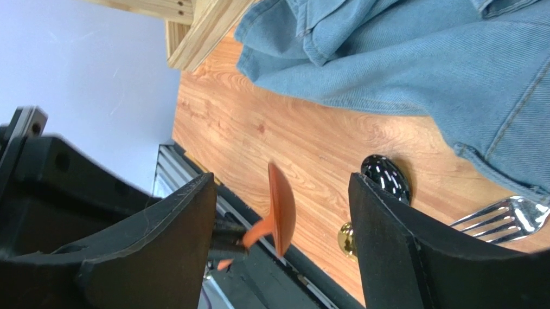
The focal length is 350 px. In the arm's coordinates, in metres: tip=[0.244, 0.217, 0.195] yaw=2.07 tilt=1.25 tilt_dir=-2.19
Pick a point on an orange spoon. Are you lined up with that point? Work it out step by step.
Orange spoon: at (277, 223)
Spot straight below the gripper: (477, 184)
Gap right in the picture ≈ -0.019 m
Gap up in the picture ≈ -0.019 m
Picture right, in the arm's axes = (cos(yaw), sin(yaw)) = (cos(2.07), sin(2.07)) = (-0.479, 0.878)
Picture up, in the arm's axes = (-sin(yaw), cos(yaw)) = (-0.878, -0.479)
Move = gap right × picture right + gap up × picture up = -0.019 × (-0.479, 0.878) + (-0.019) × (-0.878, -0.479) = (0.026, -0.008) m
New position = tip + move = (0.244, 0.217) + (0.026, -0.008) = (0.270, 0.209) m
Length of the move = √(0.026² + (-0.008)²) = 0.027 m
Lined up (within 0.02 m)? 0.027 ≥ 0.02, so no
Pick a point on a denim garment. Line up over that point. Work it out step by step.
Denim garment: at (480, 44)
Spot straight below the gripper: (477, 184)
Gap right in the picture ≈ 0.028 m
Gap up in the picture ≈ 0.089 m
Picture right, in the arm's axes = (cos(yaw), sin(yaw)) = (cos(2.07), sin(2.07)) = (-0.479, 0.878)
Picture up, in the arm's axes = (-sin(yaw), cos(yaw)) = (-0.878, -0.479)
Move = gap right × picture right + gap up × picture up = 0.028 × (-0.479, 0.878) + 0.089 × (-0.878, -0.479) = (-0.092, -0.018) m
New position = tip + move = (0.244, 0.217) + (-0.092, -0.018) = (0.152, 0.199) m
Length of the move = √((-0.092)² + (-0.018)²) = 0.094 m
Lined up already (within 0.02 m)? 0.094 ≥ 0.02, so no
